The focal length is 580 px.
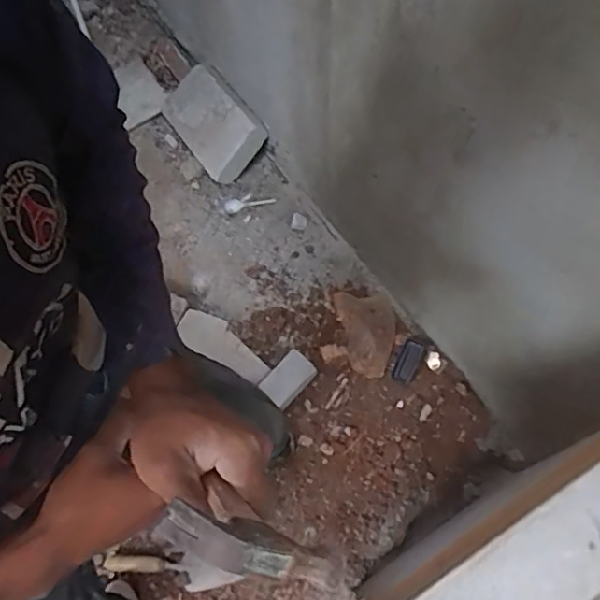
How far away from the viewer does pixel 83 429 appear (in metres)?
0.58

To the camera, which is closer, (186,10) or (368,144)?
(368,144)

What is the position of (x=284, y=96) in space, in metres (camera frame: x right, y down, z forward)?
(-0.036, -0.479, 1.375)

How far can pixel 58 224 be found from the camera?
0.942ft

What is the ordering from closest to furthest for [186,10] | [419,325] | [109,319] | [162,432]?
[162,432], [109,319], [419,325], [186,10]

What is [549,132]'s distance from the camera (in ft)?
2.42

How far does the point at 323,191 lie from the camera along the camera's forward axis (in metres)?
1.48

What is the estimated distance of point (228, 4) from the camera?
1.32m

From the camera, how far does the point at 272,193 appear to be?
163.9cm

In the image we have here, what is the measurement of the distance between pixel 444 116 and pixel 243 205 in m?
0.85

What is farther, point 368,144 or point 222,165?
point 222,165

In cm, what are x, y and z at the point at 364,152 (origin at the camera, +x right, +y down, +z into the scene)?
(13.0, -29.9, 118.6)

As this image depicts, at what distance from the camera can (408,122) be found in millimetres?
976

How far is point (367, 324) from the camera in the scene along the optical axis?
1.43m

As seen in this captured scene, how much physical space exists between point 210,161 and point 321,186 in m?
0.34

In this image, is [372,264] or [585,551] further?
[372,264]

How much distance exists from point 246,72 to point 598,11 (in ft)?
3.35

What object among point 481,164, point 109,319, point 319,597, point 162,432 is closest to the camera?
point 162,432

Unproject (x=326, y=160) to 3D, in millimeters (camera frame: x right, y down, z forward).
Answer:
(62, -326, 1363)

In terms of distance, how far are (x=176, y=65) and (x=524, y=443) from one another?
1.45m

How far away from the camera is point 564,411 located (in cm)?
100.7

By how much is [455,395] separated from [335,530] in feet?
1.30

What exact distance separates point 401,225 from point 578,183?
1.662ft
